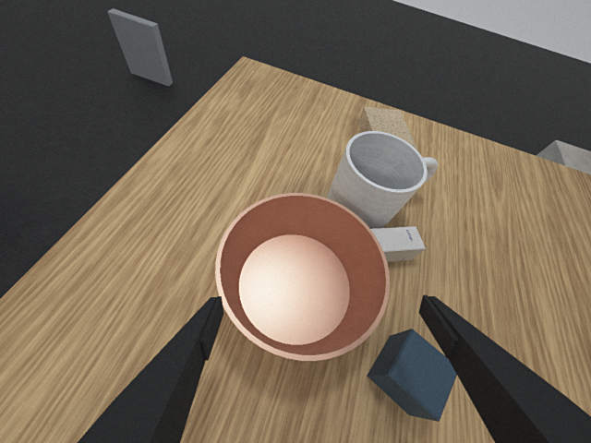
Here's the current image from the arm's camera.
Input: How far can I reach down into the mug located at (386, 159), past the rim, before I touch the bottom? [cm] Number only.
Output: 6.5
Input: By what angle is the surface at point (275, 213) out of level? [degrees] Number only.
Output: 78
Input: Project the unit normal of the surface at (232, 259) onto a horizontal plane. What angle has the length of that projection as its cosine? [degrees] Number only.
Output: 14
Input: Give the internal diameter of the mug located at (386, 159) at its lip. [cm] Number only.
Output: 7.2
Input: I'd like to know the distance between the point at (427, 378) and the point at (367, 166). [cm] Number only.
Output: 20.9
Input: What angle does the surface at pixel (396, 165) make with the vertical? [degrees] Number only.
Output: 0
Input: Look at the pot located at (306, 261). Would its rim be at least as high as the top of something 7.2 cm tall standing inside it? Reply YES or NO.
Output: NO.
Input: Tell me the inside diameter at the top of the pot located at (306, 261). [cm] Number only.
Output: 12.2
